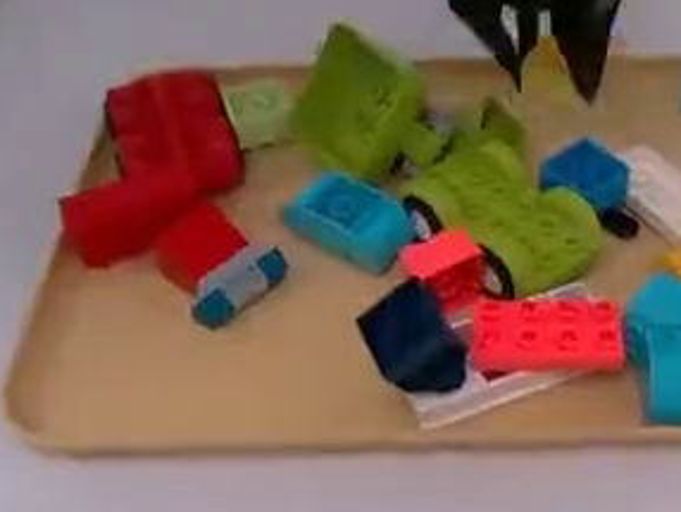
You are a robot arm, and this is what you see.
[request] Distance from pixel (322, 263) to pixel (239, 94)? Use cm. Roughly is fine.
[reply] 13
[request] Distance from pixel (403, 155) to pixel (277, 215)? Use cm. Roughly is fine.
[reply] 7
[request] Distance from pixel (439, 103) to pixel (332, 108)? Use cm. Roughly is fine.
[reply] 8
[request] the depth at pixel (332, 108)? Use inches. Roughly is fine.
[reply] 20
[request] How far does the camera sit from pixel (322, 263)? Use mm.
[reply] 465
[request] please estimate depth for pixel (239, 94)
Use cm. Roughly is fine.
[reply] 54
